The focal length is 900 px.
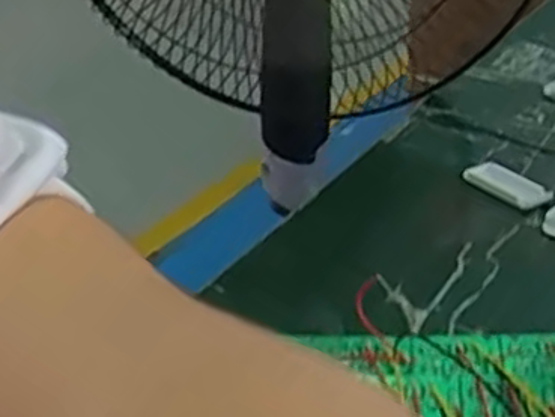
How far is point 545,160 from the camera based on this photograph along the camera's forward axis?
1.776 ft

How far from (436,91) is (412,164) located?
0.128m

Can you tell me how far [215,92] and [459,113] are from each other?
0.207 m

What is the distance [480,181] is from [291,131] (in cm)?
32.5

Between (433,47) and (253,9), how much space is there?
671mm

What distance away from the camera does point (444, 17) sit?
121.0cm

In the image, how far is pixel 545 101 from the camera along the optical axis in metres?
0.634

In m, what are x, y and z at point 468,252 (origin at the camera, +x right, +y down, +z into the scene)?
(0.096, 0.022, 0.445)

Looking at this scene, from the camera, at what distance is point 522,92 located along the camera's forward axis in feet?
2.160

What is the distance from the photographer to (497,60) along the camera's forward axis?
2.384ft

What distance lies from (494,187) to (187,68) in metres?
0.305

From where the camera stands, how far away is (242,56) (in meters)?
0.658

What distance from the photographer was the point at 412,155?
0.561m

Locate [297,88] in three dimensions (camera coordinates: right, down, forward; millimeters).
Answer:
(17, -102, 775)

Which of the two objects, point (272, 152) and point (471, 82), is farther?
point (272, 152)

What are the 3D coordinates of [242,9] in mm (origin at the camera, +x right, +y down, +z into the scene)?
(-22, -133, 618)

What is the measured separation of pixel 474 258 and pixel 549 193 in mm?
76

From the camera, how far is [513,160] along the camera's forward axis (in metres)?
0.548

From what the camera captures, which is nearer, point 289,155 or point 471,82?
point 471,82

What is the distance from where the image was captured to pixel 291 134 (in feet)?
2.679
